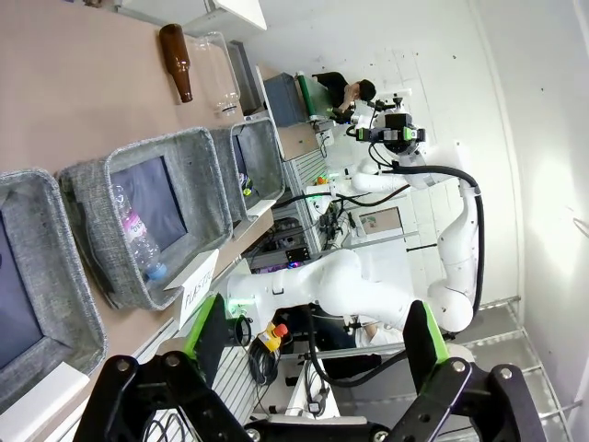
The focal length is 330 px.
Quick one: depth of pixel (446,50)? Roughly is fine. 2.8 m
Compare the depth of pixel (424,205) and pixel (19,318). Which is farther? Pixel (424,205)
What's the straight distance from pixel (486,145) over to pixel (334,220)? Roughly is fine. 1.9 m
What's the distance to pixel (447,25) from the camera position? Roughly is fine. 2.7 m
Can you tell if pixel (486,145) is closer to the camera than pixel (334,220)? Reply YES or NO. NO
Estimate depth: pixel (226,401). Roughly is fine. 0.9 m
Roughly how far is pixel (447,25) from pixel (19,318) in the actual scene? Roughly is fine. 3.7 m
